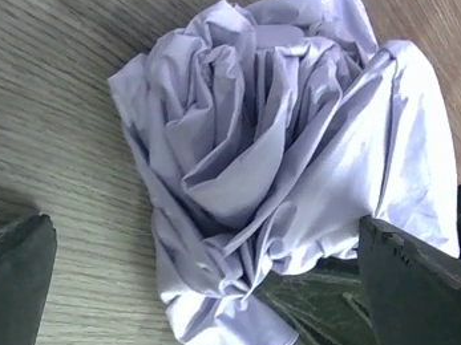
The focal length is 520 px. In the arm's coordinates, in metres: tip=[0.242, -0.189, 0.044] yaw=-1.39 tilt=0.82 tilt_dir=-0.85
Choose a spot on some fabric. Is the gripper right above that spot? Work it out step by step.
Fabric: at (278, 126)
Where the gripper would land: (201, 227)
Offset right in the image ≈ 0.009 m
Offset up in the image ≈ 0.036 m
Image right, in the arm's axes = (cos(yaw), sin(yaw)) = (cos(-1.39), sin(-1.39)) = (0.180, -0.984)
Image up, in the arm's axes = (-sin(yaw), cos(yaw)) = (0.984, 0.180)
Move = offset right × image right + offset up × image up = 0.009 × (0.180, -0.984) + 0.036 × (0.984, 0.180) = (0.037, -0.002) m
Target = tip + move = (0.242, -0.189) + (0.037, -0.002) = (0.279, -0.191) m
Distance to move = √(0.037² + (-0.002)²) = 0.037 m
Lined up (within 0.02 m)? 0.037 ≥ 0.02, so no
